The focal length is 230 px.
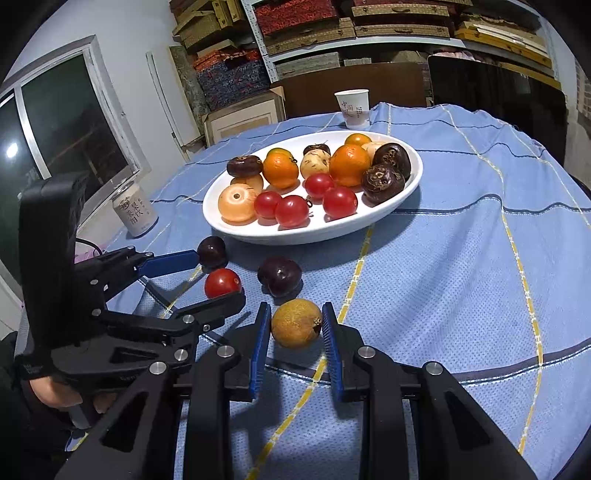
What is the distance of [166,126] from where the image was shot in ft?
3.864

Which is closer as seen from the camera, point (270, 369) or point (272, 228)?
point (270, 369)

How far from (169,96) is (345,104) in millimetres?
1437

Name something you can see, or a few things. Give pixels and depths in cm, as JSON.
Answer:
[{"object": "yellow-brown fruit", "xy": [296, 322], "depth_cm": 11.2}]

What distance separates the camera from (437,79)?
28.69 inches

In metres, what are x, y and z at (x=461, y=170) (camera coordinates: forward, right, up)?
(0.229, 0.218, 0.108)

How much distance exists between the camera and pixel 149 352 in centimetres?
8.4

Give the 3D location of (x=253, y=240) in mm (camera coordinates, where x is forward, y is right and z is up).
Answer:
(185, -36, 9)

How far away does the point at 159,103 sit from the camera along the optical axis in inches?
42.02

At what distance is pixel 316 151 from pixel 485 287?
21.8 cm

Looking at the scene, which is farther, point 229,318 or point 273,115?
point 273,115

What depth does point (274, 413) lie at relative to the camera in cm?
10.9

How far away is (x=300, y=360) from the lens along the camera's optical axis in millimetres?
132

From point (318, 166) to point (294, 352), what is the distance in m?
0.188

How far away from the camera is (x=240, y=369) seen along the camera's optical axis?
0.070 meters

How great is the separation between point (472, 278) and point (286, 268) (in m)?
0.140

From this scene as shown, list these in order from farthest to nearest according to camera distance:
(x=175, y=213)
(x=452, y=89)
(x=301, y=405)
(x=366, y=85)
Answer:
(x=366, y=85), (x=452, y=89), (x=175, y=213), (x=301, y=405)

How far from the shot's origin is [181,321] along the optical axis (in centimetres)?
11.1
